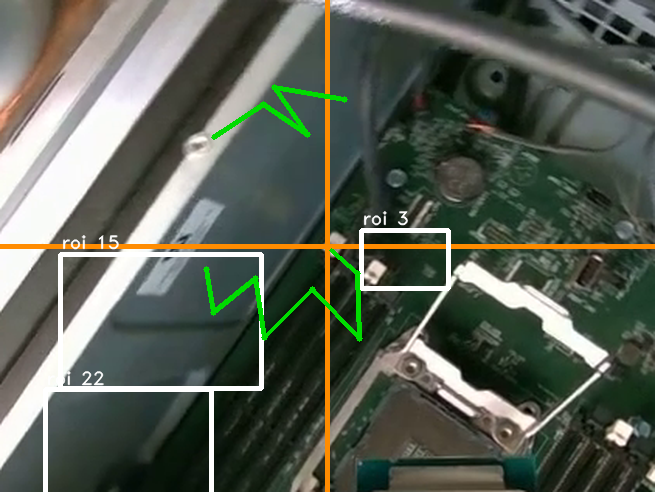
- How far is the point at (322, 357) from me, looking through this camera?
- 26.4 centimeters
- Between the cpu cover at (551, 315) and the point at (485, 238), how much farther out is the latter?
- 5.9 centimeters
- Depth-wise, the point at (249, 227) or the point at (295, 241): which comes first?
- the point at (249, 227)
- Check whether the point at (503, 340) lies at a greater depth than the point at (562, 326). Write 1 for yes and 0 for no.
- 1
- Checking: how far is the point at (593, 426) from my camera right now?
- 23.2 centimeters
